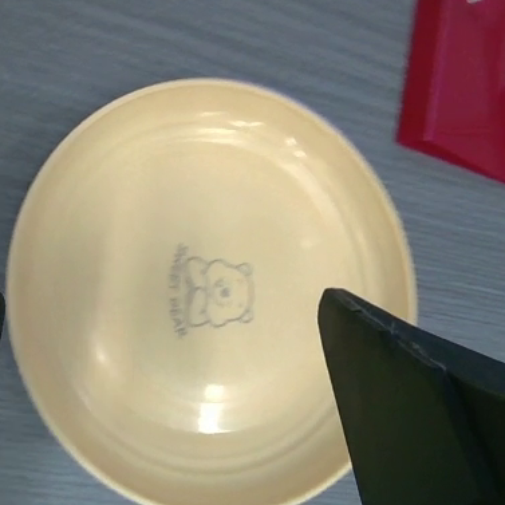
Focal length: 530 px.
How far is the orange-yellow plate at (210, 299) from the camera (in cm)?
23.7
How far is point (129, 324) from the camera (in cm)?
24.6
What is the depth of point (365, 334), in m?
0.12
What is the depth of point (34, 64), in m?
0.26
